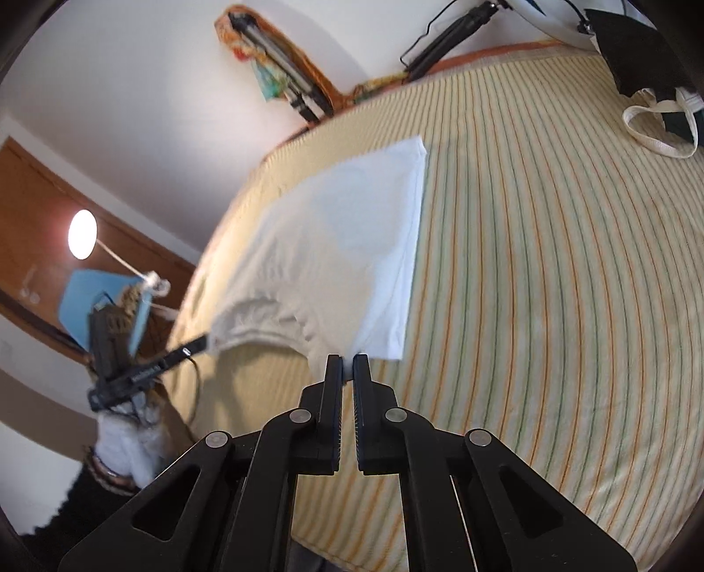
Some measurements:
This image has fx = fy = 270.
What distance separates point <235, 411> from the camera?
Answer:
Approximately 24.3 cm.
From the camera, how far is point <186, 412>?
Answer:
About 31.0 cm from the camera.
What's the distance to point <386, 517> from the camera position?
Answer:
It's 11.7 cm away.
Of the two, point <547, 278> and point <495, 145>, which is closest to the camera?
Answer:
Looks like point <547, 278>.
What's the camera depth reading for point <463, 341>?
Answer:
Roughly 14.1 cm from the viewpoint.
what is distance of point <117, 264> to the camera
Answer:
Around 107.3 cm.
